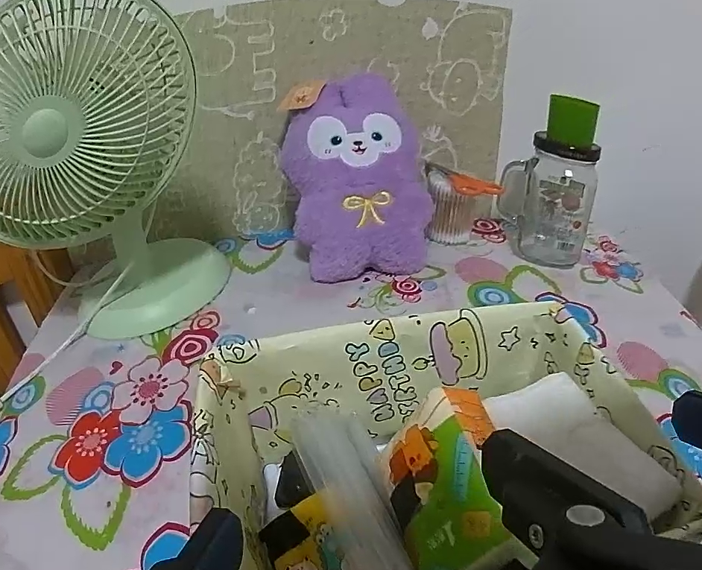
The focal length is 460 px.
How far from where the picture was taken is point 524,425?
0.18 meters

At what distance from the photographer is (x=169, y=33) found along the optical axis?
0.28m

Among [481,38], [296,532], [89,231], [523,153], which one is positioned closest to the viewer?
[296,532]

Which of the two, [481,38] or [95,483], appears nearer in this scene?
[95,483]

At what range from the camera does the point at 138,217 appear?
41.8 cm

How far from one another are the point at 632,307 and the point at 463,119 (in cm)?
29.1

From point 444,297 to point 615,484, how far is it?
11.20 inches

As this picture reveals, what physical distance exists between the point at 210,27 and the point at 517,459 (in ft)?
1.68

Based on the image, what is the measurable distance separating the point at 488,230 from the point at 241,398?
1.371ft

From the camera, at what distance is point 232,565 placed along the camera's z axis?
0.09m

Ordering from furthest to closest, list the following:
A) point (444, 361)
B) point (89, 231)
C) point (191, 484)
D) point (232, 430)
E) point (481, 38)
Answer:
point (481, 38)
point (89, 231)
point (444, 361)
point (232, 430)
point (191, 484)

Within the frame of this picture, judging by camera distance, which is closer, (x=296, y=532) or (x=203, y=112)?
(x=296, y=532)

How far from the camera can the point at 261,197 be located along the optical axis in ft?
1.80

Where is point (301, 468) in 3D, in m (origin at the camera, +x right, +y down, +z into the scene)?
(-0.024, 0.085, 0.203)

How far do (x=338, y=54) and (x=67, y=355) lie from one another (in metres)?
0.42

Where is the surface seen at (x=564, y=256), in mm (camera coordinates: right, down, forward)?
(228, -39, 460)

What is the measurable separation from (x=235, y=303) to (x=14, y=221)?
0.739 ft

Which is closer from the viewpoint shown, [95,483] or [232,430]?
[232,430]

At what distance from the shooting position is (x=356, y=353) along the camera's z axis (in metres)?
0.23

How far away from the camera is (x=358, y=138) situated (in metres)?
0.44

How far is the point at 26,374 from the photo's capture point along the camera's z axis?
14.30 inches

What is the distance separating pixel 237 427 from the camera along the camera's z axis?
0.705 feet

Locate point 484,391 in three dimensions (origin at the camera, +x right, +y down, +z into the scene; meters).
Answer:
(0.078, 0.061, 0.255)
